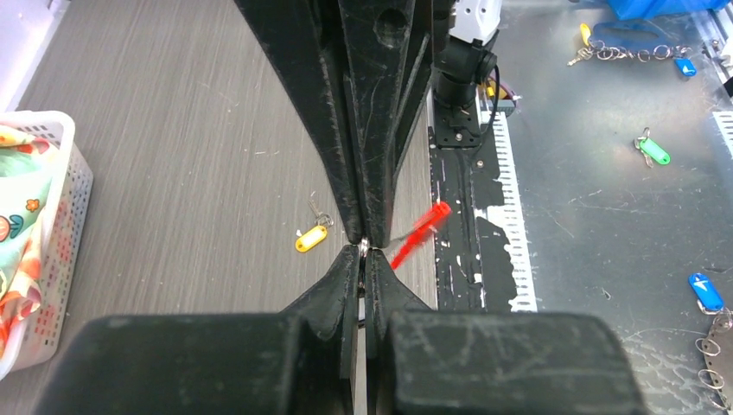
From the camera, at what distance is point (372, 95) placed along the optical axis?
0.348ft

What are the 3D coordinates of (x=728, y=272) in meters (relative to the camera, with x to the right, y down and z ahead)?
(0.485, 0.084, 0.496)

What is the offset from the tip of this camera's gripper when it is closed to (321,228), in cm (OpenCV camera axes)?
(-6.1, 0.9, 38.1)

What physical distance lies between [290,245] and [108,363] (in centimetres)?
50.3

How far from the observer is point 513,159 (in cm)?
57.7

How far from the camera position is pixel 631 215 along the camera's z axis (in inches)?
20.97

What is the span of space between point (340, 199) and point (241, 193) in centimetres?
46.9

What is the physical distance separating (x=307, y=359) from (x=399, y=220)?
49.8 cm

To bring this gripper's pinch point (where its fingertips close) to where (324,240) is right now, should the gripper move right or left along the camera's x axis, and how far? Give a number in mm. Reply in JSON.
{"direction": "left", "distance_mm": 56}

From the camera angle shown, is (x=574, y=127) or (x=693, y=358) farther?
(x=574, y=127)

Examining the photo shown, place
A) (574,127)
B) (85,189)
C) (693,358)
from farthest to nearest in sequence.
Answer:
(574,127), (85,189), (693,358)

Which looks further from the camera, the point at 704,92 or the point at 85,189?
the point at 704,92

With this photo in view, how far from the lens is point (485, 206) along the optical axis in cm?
54.3

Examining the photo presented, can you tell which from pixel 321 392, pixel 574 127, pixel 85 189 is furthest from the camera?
pixel 574 127

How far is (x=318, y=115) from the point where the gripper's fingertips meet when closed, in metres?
0.061

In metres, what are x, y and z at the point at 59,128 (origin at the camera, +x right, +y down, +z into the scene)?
(-0.417, -0.111, 0.501)

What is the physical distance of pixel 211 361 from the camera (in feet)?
0.105

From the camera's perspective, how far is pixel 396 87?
10.4 cm

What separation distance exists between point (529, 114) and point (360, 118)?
0.585m

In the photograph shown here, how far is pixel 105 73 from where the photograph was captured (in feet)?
2.190

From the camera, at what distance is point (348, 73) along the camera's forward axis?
0.106 metres

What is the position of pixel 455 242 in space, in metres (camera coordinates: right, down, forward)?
(0.126, 0.046, 0.523)

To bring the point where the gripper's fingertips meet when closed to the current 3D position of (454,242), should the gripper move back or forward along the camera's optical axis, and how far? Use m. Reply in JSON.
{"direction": "forward", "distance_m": 0.374}

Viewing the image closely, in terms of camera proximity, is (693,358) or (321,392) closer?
(321,392)

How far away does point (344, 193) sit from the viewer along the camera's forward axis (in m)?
0.127

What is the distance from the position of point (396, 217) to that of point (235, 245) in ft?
0.762

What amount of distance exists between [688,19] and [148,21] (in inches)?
40.58
